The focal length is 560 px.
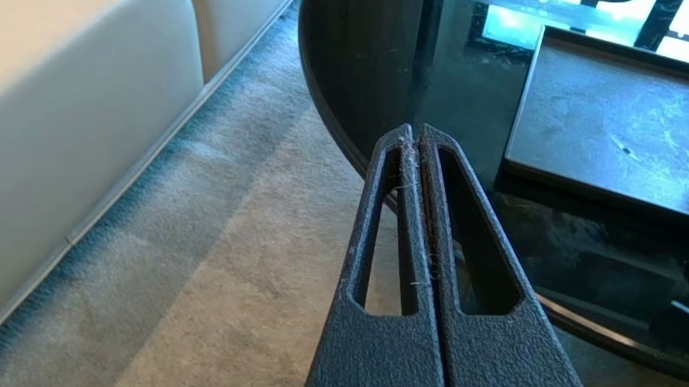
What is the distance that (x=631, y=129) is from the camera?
1.783 feet

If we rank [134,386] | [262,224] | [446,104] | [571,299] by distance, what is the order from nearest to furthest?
[571,299] → [446,104] → [134,386] → [262,224]

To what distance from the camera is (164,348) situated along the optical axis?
86.0 cm

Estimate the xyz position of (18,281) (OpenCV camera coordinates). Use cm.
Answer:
(-41.6, 11.2, 72.7)

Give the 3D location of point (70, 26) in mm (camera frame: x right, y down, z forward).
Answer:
(-326, -199, 667)

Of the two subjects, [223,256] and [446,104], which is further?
[223,256]

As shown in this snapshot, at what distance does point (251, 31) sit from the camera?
1.124 meters

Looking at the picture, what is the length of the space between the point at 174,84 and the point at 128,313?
1.247 ft

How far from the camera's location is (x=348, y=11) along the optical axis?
67.0 cm

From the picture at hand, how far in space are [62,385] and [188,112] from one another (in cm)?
49.2

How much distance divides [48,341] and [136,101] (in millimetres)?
388

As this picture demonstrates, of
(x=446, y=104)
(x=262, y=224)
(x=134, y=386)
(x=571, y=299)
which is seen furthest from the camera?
(x=262, y=224)

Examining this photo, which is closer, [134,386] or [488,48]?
[488,48]

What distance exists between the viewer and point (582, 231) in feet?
1.528

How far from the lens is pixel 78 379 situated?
824 mm

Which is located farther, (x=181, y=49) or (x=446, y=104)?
(x=181, y=49)

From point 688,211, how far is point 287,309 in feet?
2.000

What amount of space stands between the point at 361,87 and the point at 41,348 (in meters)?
0.646

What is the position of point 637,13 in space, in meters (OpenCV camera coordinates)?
(0.388, -0.239, 0.712)

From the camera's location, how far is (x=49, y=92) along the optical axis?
2.156 feet

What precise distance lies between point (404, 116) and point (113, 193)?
0.531m

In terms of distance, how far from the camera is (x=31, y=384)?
0.818 m

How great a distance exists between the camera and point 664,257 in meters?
0.450
